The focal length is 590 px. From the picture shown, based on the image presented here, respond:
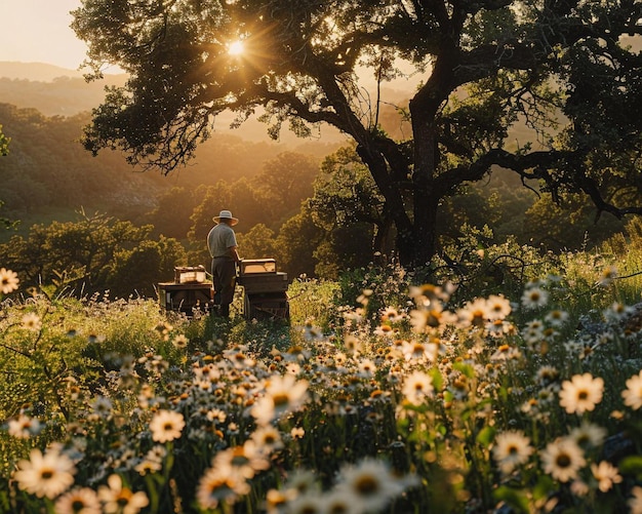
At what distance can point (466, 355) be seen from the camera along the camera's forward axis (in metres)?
4.49

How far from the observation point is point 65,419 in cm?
532

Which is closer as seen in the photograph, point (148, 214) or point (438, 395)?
point (438, 395)

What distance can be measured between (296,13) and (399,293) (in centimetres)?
655

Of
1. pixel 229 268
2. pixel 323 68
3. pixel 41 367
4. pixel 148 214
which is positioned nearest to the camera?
pixel 41 367

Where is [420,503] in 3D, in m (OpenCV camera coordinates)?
(0.50, 1.23, 2.96)

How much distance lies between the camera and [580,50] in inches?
530

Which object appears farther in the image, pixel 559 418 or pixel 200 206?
pixel 200 206

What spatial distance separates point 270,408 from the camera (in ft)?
7.71

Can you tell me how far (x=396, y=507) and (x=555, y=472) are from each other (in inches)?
45.1

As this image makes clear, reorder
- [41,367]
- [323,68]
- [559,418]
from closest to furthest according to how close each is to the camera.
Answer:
[559,418] → [41,367] → [323,68]

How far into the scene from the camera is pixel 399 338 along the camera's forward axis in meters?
7.53

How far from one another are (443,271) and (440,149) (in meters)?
7.71

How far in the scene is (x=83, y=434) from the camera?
4.43 metres

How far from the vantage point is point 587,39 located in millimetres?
13523

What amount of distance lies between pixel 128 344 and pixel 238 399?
7.35m

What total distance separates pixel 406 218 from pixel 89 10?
962 centimetres

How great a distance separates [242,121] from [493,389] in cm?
1493

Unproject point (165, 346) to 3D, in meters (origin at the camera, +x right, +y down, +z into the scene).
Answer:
(-2.54, 1.46, 9.68)

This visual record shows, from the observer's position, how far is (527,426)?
3.49 meters

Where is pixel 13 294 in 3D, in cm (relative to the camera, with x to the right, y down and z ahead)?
(-1630, 201, 3141)

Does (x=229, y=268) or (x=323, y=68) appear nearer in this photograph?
(x=229, y=268)

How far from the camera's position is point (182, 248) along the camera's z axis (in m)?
42.6
